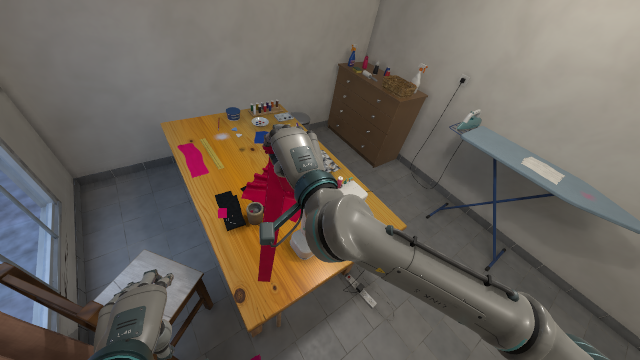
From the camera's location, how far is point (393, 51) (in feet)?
8.432

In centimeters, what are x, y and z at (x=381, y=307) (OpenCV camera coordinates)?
(43.5, 90.1, 165.5)

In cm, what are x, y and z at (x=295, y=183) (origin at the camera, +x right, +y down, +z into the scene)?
(-3.6, 0.5, 34.1)

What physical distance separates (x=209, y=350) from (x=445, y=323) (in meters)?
1.545

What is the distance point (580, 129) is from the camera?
162.4 cm

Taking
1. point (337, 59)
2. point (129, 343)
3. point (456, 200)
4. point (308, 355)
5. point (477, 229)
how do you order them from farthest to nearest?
point (337, 59), point (456, 200), point (477, 229), point (308, 355), point (129, 343)

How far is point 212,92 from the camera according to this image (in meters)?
2.116

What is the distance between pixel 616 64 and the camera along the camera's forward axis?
4.662 feet

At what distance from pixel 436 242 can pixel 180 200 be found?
7.571 feet

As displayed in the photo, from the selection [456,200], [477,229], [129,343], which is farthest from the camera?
[456,200]

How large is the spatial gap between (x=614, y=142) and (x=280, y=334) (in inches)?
97.12

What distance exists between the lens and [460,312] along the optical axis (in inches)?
10.48

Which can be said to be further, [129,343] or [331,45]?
[331,45]

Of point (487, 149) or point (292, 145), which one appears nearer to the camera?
point (292, 145)

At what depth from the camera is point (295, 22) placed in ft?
7.032

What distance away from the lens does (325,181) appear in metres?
0.319

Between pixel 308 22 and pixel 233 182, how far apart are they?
1.814 m

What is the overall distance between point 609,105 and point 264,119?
226.3 centimetres

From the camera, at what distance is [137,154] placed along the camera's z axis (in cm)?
208.5

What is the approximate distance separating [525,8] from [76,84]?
3.142 metres

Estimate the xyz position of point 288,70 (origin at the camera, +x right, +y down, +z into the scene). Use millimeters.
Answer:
(-324, -1128, 2413)

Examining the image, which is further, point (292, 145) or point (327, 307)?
point (327, 307)

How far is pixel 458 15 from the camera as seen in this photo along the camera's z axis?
6.524 feet
